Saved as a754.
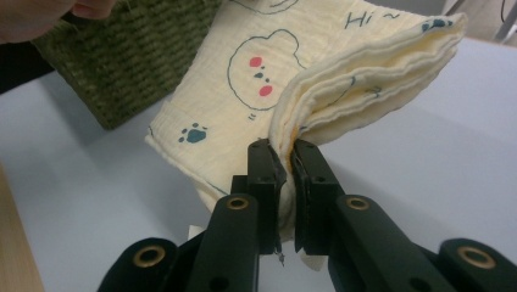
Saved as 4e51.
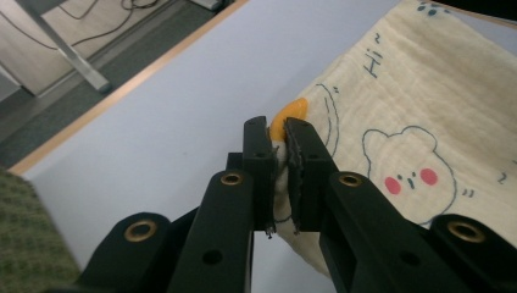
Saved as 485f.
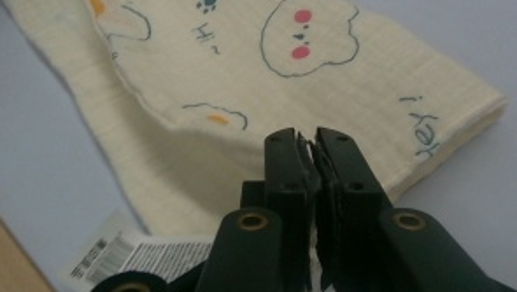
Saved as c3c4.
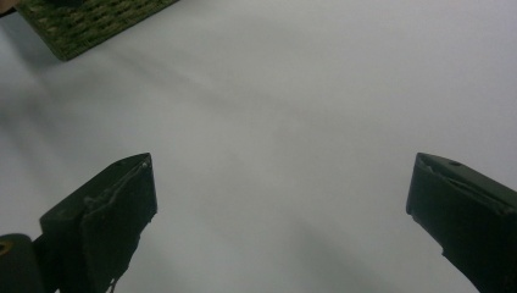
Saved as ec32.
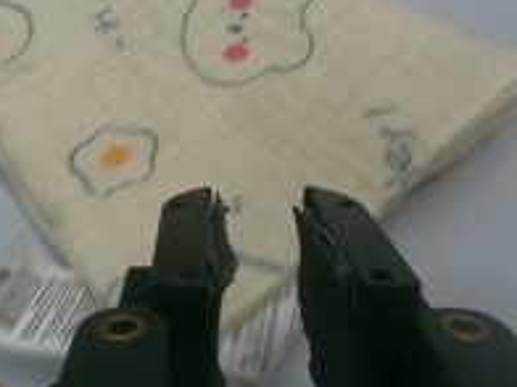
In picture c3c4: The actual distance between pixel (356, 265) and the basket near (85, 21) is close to 35.0 cm.
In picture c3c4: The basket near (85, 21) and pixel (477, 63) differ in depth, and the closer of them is pixel (477, 63).
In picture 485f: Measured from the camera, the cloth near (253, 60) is 19.4 cm away.
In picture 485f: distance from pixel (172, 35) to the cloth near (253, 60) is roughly 5.4 cm
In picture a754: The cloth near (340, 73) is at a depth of 11.0 cm.
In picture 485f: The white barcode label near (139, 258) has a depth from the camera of 14.3 cm.
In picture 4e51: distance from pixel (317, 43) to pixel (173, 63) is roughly 19.1 cm
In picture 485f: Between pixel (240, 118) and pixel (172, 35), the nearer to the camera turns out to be pixel (240, 118).
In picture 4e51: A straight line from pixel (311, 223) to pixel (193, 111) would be 25.1 cm long.
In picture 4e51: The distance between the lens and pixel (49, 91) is 135.2 cm.
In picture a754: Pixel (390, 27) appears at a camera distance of 11.9 cm.
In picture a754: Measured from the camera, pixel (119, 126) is 31.4 cm away.
